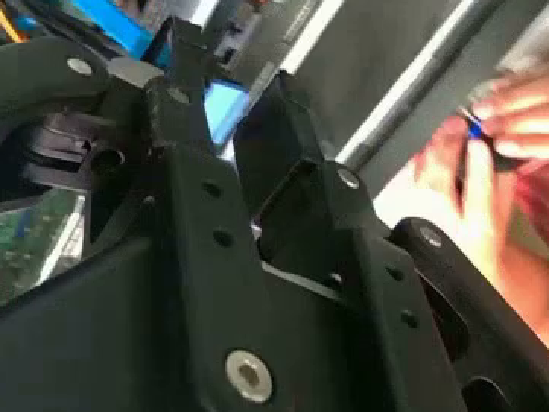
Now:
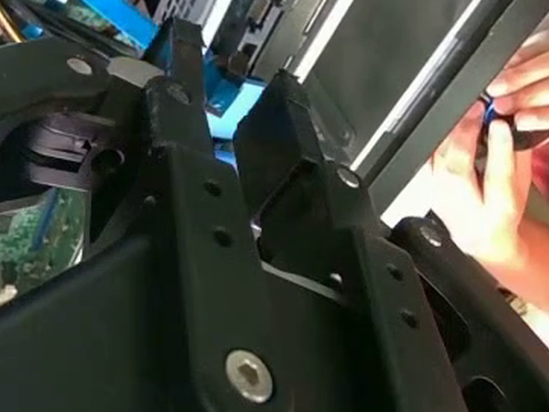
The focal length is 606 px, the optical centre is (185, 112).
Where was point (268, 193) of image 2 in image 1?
on the gripper
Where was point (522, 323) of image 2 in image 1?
on the gripper
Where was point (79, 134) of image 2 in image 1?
on the gripper
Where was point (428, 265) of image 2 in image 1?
on the gripper
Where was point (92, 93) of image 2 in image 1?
on the gripper
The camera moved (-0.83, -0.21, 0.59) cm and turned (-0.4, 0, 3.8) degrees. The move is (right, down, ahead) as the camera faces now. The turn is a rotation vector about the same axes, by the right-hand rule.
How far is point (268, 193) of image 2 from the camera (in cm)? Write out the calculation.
Same point in image 1: it moves with the camera, so can't triangulate
Estimated depth ≈ 12.5 cm
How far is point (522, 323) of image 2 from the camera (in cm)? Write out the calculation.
Same point in image 1: it moves with the camera, so can't triangulate
Estimated depth ≈ 10.0 cm
